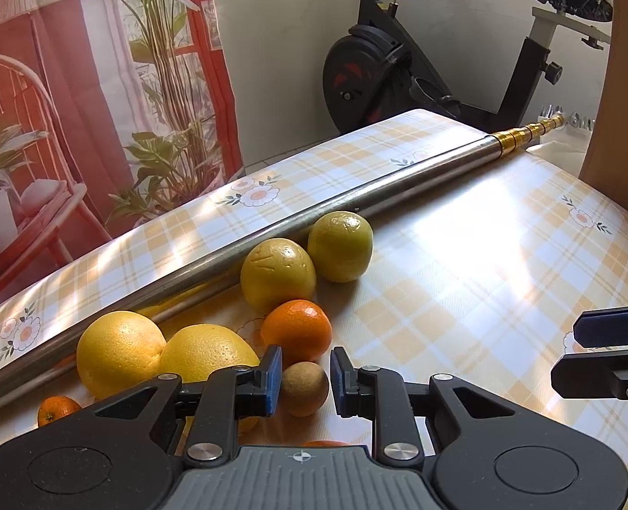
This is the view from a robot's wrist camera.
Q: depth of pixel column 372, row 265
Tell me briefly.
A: 23.5 cm from the camera.
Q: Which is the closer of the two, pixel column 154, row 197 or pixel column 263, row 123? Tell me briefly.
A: The nearer one is pixel column 154, row 197.
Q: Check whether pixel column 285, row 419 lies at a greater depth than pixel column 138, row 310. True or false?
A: false
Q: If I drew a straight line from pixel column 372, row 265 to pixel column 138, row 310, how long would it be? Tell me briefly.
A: ~16.3 cm
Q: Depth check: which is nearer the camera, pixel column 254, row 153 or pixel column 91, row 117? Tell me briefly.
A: Pixel column 91, row 117, it seems.
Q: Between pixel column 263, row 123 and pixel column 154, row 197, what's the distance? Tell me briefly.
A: I get 72.2 cm.
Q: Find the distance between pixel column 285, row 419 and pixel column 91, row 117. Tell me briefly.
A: 61.2 cm or so.
